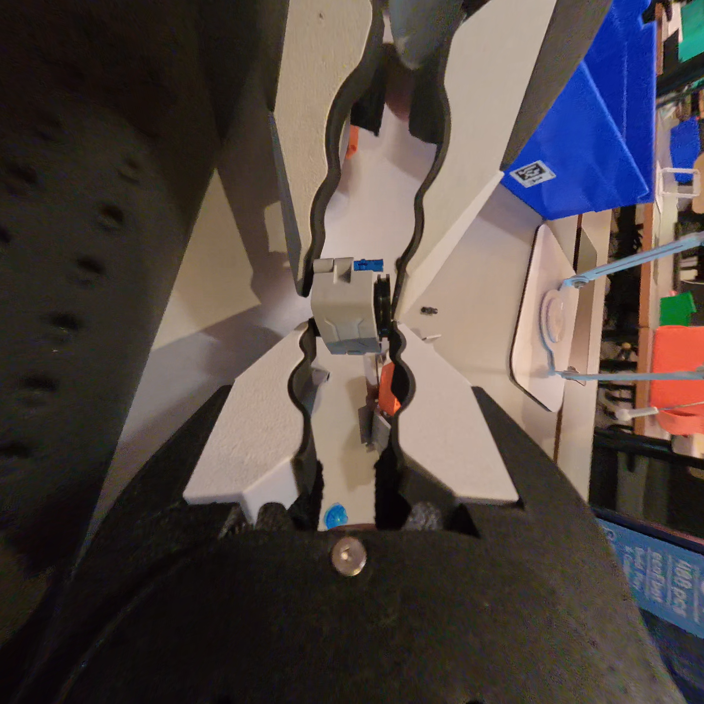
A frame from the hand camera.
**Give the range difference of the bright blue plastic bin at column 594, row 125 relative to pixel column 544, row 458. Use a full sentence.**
The bright blue plastic bin at column 594, row 125 is farther from the camera than pixel column 544, row 458 by 6.4 inches.

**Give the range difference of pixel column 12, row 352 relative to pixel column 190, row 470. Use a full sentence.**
Pixel column 12, row 352 is farther from the camera than pixel column 190, row 470 by 1.1 inches.

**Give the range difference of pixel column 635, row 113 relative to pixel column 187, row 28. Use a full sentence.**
Pixel column 635, row 113 is farther from the camera than pixel column 187, row 28 by 8.7 inches.

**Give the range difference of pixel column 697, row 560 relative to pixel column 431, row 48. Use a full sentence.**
Pixel column 697, row 560 is farther from the camera than pixel column 431, row 48 by 5.0 inches.

